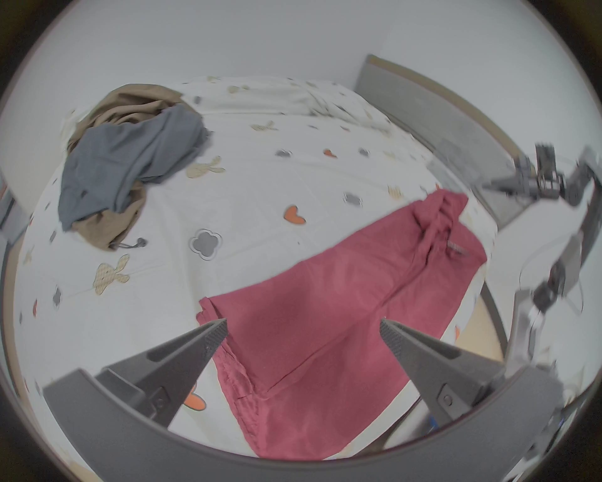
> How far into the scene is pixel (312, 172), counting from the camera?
It's 34.6 cm away.
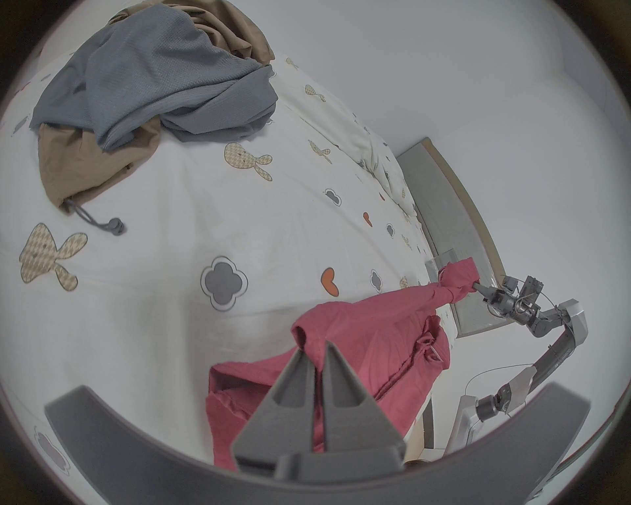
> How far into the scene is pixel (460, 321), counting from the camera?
It's 83.8 cm away.
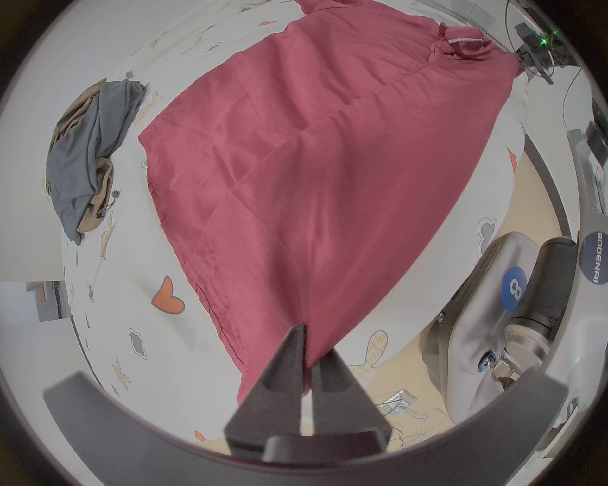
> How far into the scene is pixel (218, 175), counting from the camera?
It's 12.5 cm away.
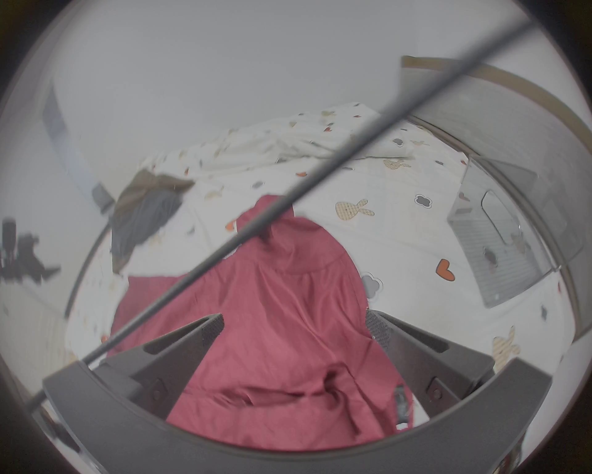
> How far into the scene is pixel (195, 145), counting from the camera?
It's 80.7 cm away.
